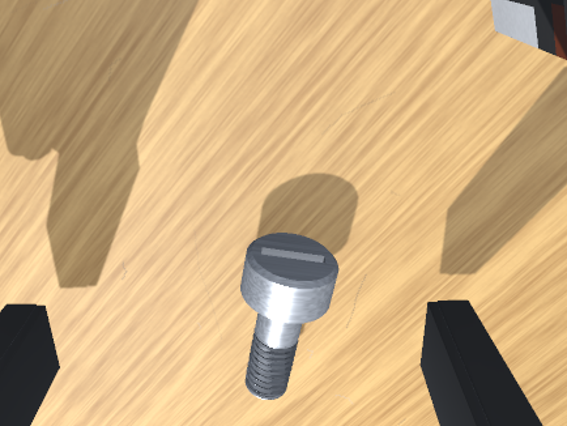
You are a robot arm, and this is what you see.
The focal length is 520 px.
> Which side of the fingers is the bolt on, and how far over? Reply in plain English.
From here, 0.9 centimeters right.
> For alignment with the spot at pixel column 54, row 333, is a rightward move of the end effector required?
No
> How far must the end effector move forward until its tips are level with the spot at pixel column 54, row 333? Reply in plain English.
Still 1.4 centimeters.
